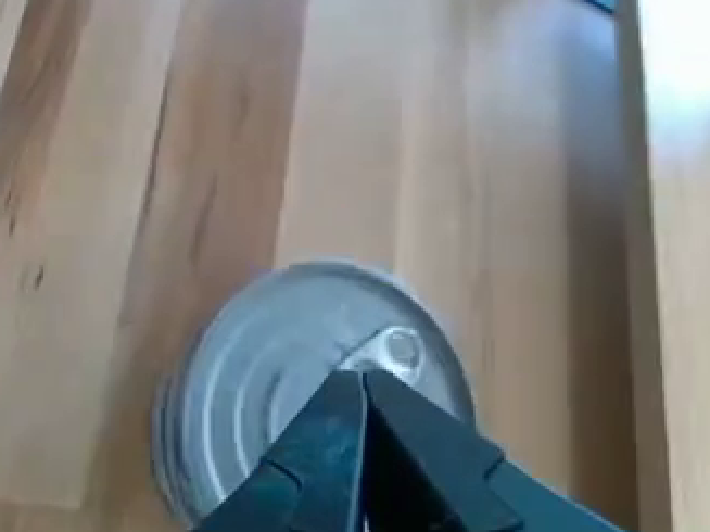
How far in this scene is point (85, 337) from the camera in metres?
0.184

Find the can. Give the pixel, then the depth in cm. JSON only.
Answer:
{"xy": [300, 357], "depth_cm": 17.9}

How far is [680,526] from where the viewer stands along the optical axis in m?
0.216

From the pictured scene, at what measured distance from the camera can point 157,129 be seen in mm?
211

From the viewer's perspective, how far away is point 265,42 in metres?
0.241

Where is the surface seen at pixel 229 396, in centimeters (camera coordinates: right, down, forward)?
(-3.0, 3.1, 16.7)

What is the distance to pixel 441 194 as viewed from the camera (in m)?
0.264

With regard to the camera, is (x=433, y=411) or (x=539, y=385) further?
(x=539, y=385)

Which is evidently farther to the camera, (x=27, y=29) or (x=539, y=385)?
(x=539, y=385)

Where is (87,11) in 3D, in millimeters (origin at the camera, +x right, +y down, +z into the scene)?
(-81, -77, 209)

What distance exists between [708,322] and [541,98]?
0.115 meters

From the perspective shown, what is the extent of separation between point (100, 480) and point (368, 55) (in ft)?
0.570

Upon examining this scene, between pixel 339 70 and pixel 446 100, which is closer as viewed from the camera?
pixel 339 70

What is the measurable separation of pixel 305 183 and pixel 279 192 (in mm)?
10

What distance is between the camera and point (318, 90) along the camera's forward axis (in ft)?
0.809

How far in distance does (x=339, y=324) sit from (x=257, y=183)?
0.202 feet

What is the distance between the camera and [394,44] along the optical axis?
272 mm

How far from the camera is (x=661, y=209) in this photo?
0.253 meters
